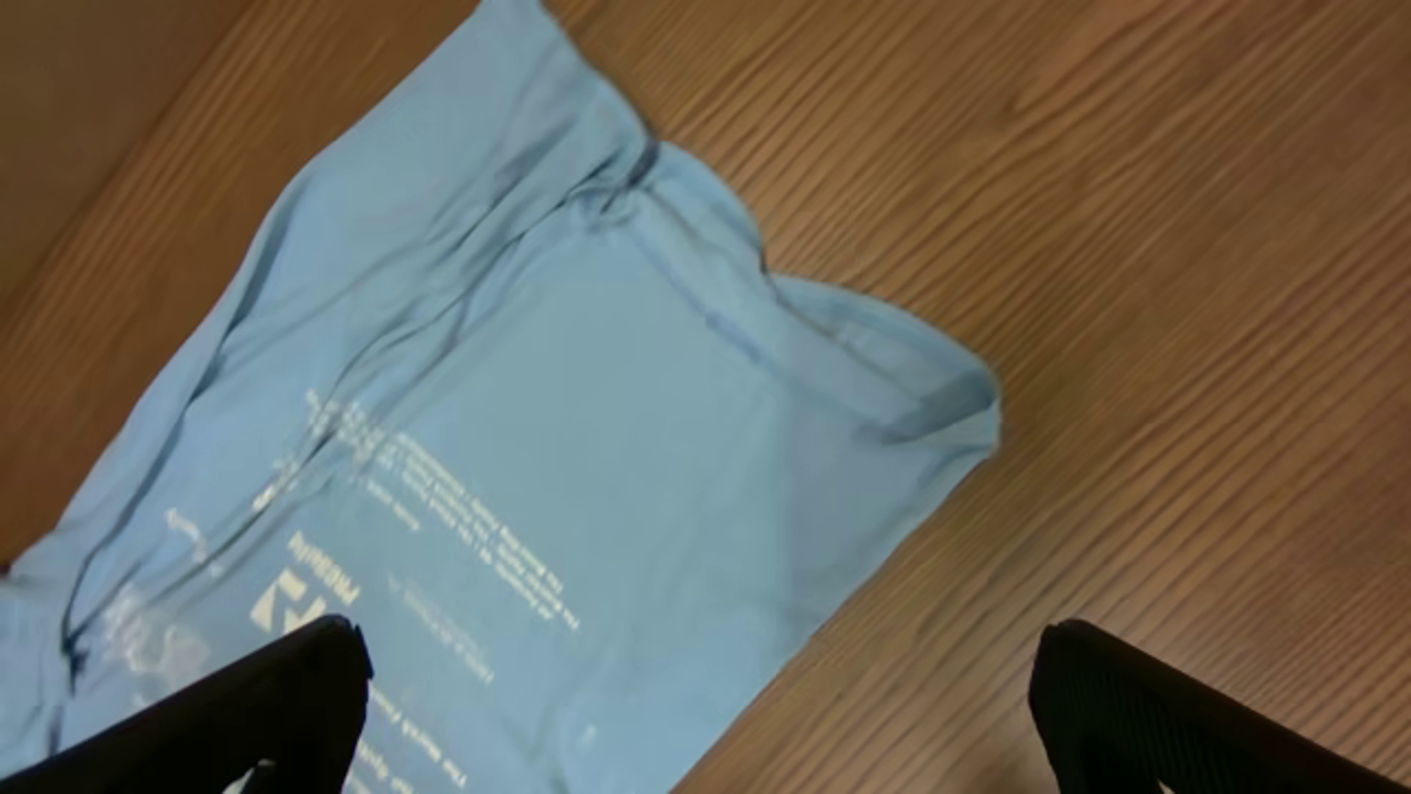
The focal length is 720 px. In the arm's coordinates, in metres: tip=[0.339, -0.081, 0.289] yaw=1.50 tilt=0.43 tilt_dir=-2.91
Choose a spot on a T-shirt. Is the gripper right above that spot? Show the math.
T-shirt: at (561, 444)
Spot straight below the gripper: (777, 448)
Offset right in the image ≈ -0.124 m
Offset up in the image ≈ 0.000 m
Image right, in the arm's axes = (cos(yaw), sin(yaw)) = (cos(1.50), sin(1.50)) = (0.071, 0.997)
Image up, in the arm's axes = (-sin(yaw), cos(yaw)) = (-0.997, 0.071)
Move = offset right * image right + offset up * image up = -0.124 * (0.071, 0.997) + 0.000 * (-0.997, 0.071) = (-0.009, -0.124) m
New position = tip + move = (0.339, -0.081) + (-0.009, -0.124) = (0.330, -0.205) m
Distance to move = sqrt((-0.009)^2 + (-0.124)^2) = 0.124 m
Lined up (within 0.02 m)? 0.124 >= 0.02, so no
